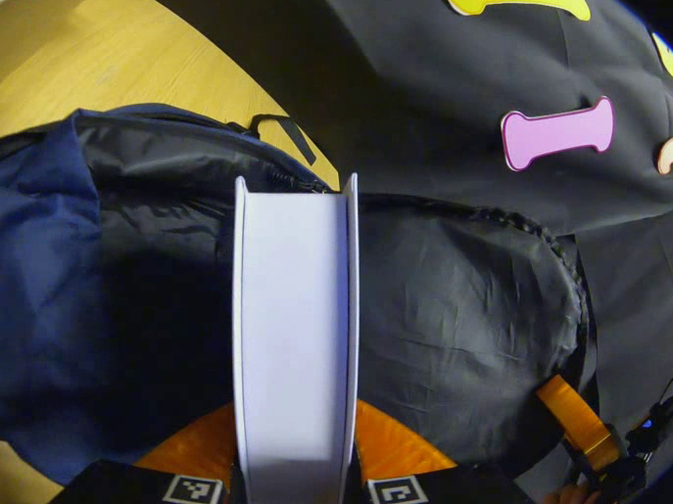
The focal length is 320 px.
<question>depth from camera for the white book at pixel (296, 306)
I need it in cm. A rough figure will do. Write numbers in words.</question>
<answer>ten centimetres</answer>
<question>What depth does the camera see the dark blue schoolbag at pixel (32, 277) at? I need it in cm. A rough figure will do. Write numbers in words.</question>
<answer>eleven centimetres</answer>
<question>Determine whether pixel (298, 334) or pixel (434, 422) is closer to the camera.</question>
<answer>pixel (298, 334)</answer>
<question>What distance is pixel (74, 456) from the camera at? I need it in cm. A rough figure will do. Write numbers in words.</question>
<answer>nine centimetres</answer>
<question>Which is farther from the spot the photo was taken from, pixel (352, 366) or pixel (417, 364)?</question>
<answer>pixel (417, 364)</answer>
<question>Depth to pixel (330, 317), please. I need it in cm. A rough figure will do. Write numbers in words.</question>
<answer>ten centimetres</answer>
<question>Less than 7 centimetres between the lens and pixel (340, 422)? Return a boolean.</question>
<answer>false</answer>
